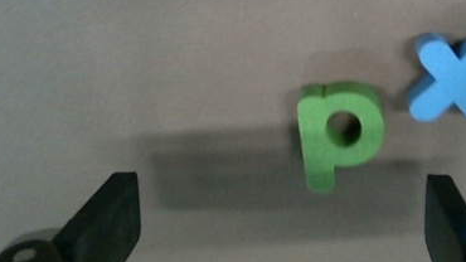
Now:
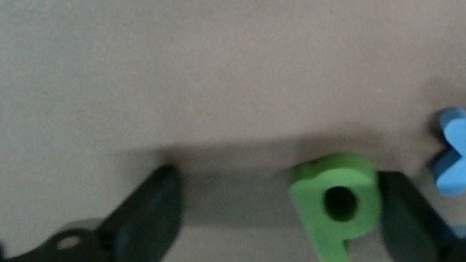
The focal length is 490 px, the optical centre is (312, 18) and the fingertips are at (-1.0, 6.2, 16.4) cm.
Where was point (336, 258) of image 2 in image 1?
[323, 182]
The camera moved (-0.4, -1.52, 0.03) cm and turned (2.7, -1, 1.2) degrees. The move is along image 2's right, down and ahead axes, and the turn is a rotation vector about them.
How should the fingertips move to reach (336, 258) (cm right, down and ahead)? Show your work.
In image 1: (323, 182)
Lens distortion: small
Corrected for the turn = (323, 182) rotated by (-2.7, 1, -1.2) degrees = (336, 208)
Disparity in y = 208 - 258 = -50 px
Pixels from centre = 208 - 18 = 190 px
Depth = (focal length × move down - pixels from centre × move ahead) / disparity = (490 × (-1.52) - 190 × 0.03) / (-50) = (-744.8 - 5.7) / (-50) = -750.5 / (-50) = 15.0 cm
Right of the camera = (x - centre x) × depth / focal length = (336 - 312) × 15.0 / 490 = 0.7 cm
Down from the camera = (y - centre y) × depth / focal length = (258 - 18) × 15.0 / 490 = 7.3 cm
Offset = (right, down, depth) - fingertips = (0.7, 7.3, 15.0) - (-1.0, 6.2, 16.4) = (1.7, 1.1, -1.4) cm
Between the fingers? maybe
